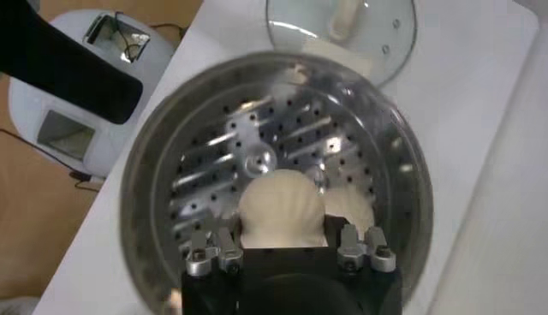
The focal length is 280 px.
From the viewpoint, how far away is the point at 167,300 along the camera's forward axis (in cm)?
27.0

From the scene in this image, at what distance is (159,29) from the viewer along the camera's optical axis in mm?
1280

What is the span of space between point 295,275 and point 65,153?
3.700ft

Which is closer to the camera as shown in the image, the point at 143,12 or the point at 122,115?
the point at 122,115

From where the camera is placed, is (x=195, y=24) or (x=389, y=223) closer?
(x=389, y=223)

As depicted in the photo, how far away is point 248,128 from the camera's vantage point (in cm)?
33.8

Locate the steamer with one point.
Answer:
[137,197]

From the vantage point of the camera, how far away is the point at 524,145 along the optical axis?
20.93 inches

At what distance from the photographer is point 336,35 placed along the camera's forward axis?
0.49 meters

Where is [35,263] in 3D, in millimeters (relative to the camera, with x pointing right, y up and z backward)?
(-980, -409, -1137)

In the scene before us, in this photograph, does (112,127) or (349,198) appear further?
(112,127)

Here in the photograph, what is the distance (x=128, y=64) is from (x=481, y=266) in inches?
46.07

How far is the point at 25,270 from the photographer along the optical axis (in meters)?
1.13

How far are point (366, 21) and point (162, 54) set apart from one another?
0.79 meters

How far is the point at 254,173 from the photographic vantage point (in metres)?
0.33

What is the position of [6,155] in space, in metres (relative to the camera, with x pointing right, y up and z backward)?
(-1.124, 0.030, -1.164)

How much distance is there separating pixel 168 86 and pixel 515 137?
25.55 inches

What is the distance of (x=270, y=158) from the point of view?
335 millimetres
